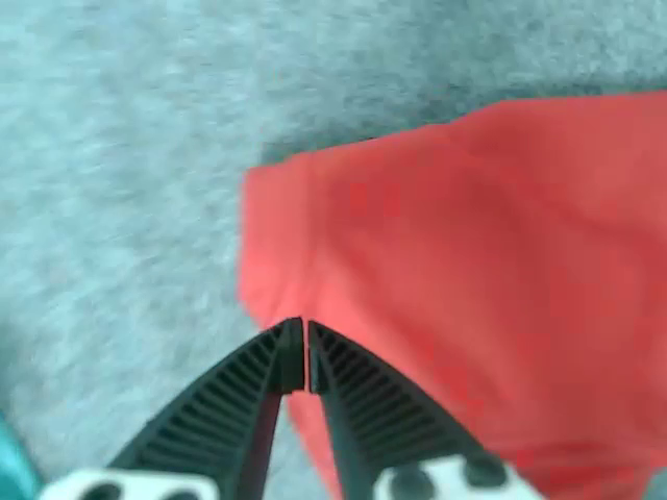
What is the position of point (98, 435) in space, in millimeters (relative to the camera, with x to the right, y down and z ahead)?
(-106, 84, 214)

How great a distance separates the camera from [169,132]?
0.671ft

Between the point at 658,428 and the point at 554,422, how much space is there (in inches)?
1.49

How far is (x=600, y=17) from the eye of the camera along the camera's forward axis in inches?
7.41

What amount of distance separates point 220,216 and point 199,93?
0.175 feet

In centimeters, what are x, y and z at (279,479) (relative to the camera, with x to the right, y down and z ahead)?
(-2.3, 10.1, 20.9)

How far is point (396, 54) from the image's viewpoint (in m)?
0.20

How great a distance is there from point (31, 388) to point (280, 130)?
0.534 ft

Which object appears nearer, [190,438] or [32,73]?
[190,438]

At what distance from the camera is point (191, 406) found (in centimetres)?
9.4

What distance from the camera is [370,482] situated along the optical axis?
0.08 metres

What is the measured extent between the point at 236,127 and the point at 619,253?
0.16 metres

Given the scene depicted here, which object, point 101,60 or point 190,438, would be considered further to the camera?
point 101,60

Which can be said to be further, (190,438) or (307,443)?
(307,443)

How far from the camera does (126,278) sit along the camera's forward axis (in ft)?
0.68

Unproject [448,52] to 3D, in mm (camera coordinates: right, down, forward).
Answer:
(48, -82, 194)

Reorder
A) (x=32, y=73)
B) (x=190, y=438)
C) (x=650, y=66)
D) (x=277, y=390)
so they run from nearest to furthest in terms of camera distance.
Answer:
(x=190, y=438) → (x=277, y=390) → (x=650, y=66) → (x=32, y=73)

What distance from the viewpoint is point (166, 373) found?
0.21 m

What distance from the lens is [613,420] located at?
0.18 m

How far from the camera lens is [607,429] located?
178 millimetres

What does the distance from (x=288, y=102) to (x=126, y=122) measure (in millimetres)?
71

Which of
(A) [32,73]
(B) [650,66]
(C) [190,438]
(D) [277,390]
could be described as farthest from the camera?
(A) [32,73]

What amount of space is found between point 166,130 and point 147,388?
11.4 centimetres
